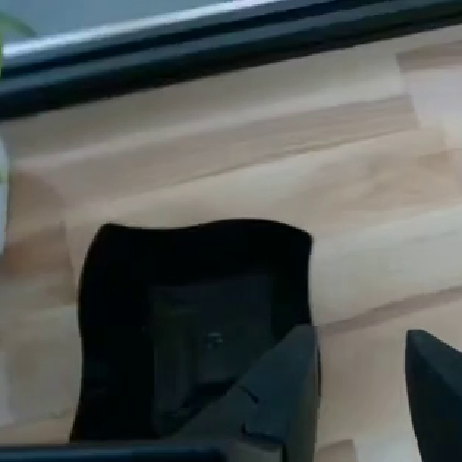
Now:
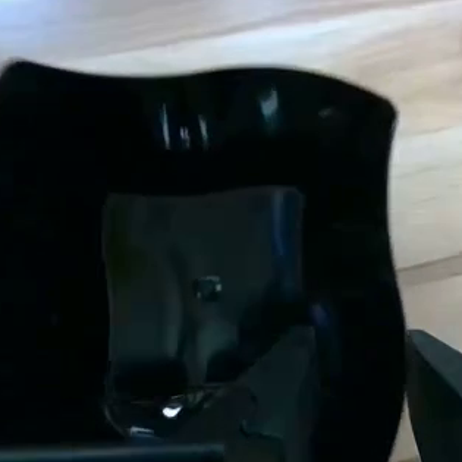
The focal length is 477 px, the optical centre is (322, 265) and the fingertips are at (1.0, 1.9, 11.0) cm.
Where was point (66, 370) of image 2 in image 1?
[135, 395]
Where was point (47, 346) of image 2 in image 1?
[124, 382]
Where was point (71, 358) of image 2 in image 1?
[137, 388]
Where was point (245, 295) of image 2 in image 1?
[238, 343]
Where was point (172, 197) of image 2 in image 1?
[189, 286]
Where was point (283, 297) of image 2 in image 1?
[262, 342]
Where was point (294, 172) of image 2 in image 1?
[260, 266]
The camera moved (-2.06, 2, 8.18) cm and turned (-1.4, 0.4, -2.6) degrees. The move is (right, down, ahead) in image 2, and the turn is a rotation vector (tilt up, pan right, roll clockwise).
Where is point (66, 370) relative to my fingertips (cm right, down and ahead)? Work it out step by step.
Same point in image 1: (135, 395)
Lens distortion: small
Without the rotation = (135, 395) rotated by (1.4, -0.4, 2.6) degrees = (127, 374)
Disparity in x = 127 - 66 = 61 px
Pixels from centre = 127 - 322 = -195 px
Depth = (focal length * move right - pixels from centre * move ahead) / disparity = (477 * (-2.06) - (-195) * 8.18) / 61 = (-982.62 - (-1595.1)) / 61 = 612.48 / 61 = 10.0 cm
Right of the camera = (x - centre x) * depth / focal length = (66 - 322) * 10.0 / 477 = -5.4 cm
Down from the camera = (y - centre y) * depth / focal length = (370 - 265) * 10.0 / 477 = 2.2 cm
Offset = (right, down, depth) - fingertips = (-5.4, 2.2, 10.0) - (1.0, 1.9, 11.0) = (-6.4, 0.3, -1.0) cm
Would closing now pinch that exact spot? no
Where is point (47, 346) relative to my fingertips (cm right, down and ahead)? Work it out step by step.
Same point in image 1: (124, 382)
Lens distortion: small
Without the rotation = (124, 382) rotated by (1.4, -0.4, 2.6) degrees = (116, 361)
Disparity in x = 116 - 47 = 69 px
Pixels from centre = 116 - 322 = -206 px
Depth = (focal length * move right - pixels from centre * move ahead) / disparity = (477 * (-2.06) - (-206) * 8.18) / 69 = (-982.62 - (-1685.08)) / 69 = 702.46 / 69 = 10.2 cm
Right of the camera = (x - centre x) * depth / focal length = (47 - 322) * 10.2 / 477 = -5.9 cm
Down from the camera = (y - centre y) * depth / focal length = (346 - 265) * 10.2 / 477 = 1.7 cm
Offset = (right, down, depth) - fingertips = (-5.9, 1.7, 10.2) - (1.0, 1.9, 11.0) = (-6.9, -0.2, -0.8) cm
Would closing now pinch that exact spot? no
